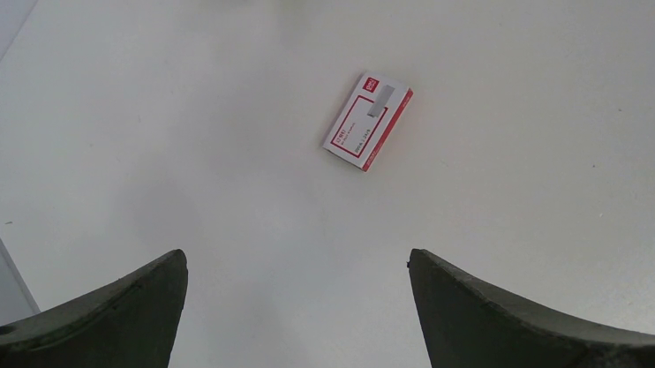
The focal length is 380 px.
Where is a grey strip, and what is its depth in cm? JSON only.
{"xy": [387, 90], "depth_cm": 28.9}
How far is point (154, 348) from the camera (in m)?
0.115
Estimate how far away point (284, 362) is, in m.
0.305
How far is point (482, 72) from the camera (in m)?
0.268
